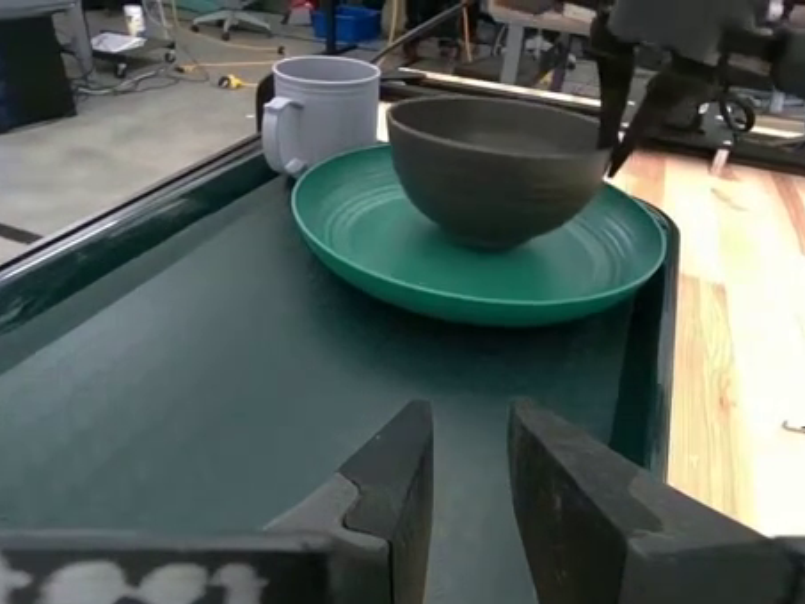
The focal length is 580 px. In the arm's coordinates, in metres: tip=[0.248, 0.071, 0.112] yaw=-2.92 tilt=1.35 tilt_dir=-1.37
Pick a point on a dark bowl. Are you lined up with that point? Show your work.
Dark bowl: pixel (500, 169)
Spot straight below the gripper: below the image
Error right in the image ≈ 0.032 m
Error up in the image ≈ 0.231 m
Image right, in the arm's axes = (cos(yaw), sin(yaw)) = (cos(-2.92), sin(-2.92)) = (-0.976, -0.220)
Image up, in the arm's axes = (-sin(yaw), cos(yaw)) = (0.220, -0.976)
Move = error right × image right + error up × image up = 0.032 × (-0.976, -0.220) + 0.231 × (0.220, -0.976) = (0.020, -0.232) m
Goal = tip + move = (0.248, 0.071) + (0.020, -0.232) = (0.268, -0.161) m
Distance to move = √(0.020² + (-0.232)²) = 0.233 m
Lined up (within 0.02 m)? 0.233 ≥ 0.02, so no
